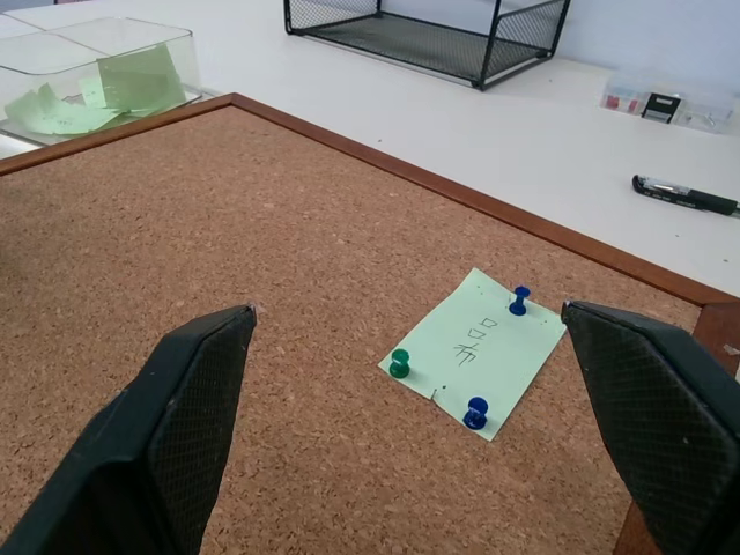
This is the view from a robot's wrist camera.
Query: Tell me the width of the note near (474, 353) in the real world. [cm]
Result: 5.1 centimetres
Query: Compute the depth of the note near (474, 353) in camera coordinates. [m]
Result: 0.186 metres
